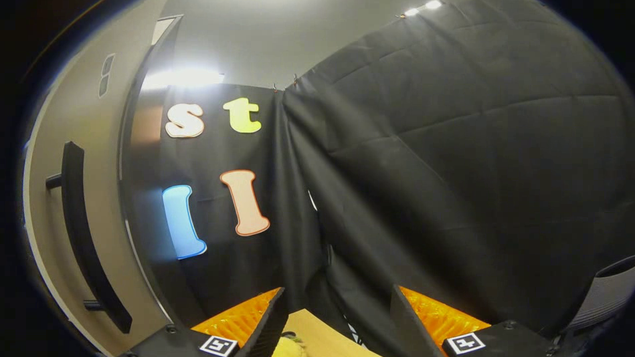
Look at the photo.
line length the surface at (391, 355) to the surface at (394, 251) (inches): 26.1
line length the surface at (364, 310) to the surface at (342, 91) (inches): 44.8
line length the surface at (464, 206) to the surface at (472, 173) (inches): 4.4
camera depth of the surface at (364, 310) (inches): 30.7
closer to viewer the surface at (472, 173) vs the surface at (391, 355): surface at (472, 173)
